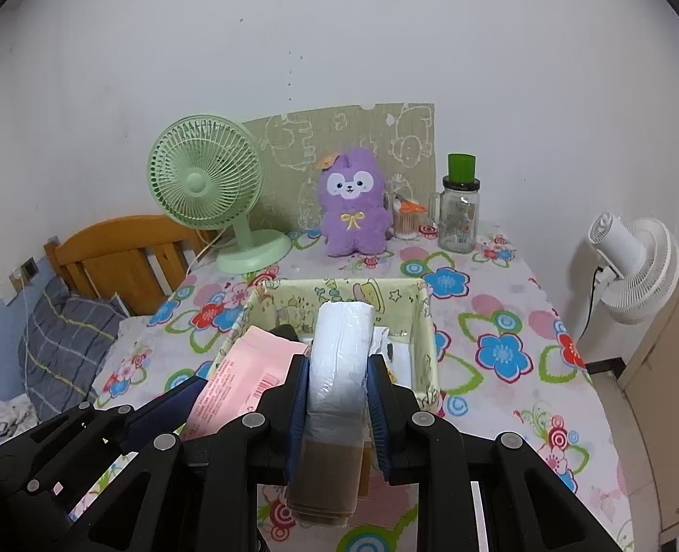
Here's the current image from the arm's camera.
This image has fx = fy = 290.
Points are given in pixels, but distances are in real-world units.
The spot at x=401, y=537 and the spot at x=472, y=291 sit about 367 mm from each other.
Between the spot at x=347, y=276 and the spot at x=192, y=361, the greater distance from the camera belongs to the spot at x=347, y=276.
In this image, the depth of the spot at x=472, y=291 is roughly 435 mm.
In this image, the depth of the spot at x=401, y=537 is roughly 169 mm.
